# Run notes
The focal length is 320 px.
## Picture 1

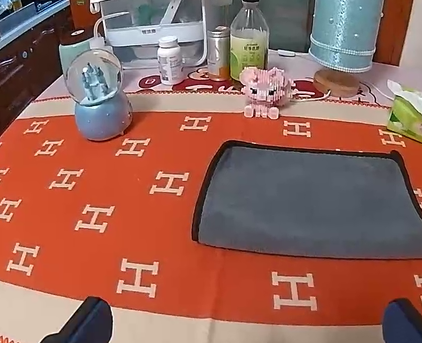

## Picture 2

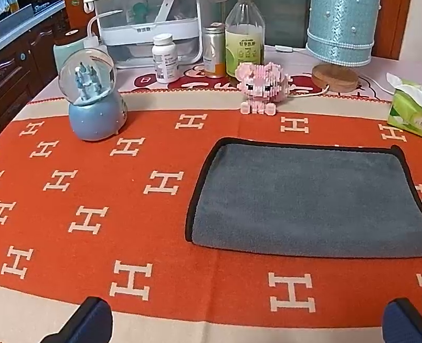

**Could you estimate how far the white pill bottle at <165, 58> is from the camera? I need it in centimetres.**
The distance between the camera and the white pill bottle at <165, 58> comes out to 63 cm.

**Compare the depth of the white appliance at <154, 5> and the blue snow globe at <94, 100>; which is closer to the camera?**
In the comparison between the white appliance at <154, 5> and the blue snow globe at <94, 100>, the closer to the camera is the blue snow globe.

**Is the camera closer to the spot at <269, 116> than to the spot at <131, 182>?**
No.

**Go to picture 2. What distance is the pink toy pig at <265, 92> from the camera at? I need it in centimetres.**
The camera depth at the pink toy pig at <265, 92> is 52 cm.

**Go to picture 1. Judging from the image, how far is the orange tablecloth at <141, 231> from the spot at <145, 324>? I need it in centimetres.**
The distance separating the orange tablecloth at <141, 231> and the spot at <145, 324> is roughly 12 cm.

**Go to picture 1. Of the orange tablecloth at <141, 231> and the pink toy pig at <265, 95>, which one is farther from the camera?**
Seen from the camera, of the pink toy pig at <265, 95> and the orange tablecloth at <141, 231> the further one is the pink toy pig.

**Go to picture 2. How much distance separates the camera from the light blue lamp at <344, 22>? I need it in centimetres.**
Seen from the camera, the light blue lamp at <344, 22> lies at a depth of 50 cm.

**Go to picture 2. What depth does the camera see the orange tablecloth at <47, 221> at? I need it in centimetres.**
The z-distance from the camera to the orange tablecloth at <47, 221> is 41 cm.

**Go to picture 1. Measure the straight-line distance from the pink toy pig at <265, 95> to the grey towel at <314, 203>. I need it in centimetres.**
From the pink toy pig at <265, 95> to the grey towel at <314, 203> it is 22 cm.

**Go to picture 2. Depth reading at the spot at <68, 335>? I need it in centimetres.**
From the lens, the spot at <68, 335> is about 8 cm away.

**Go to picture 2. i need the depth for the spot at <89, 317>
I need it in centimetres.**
The camera depth at the spot at <89, 317> is 9 cm.

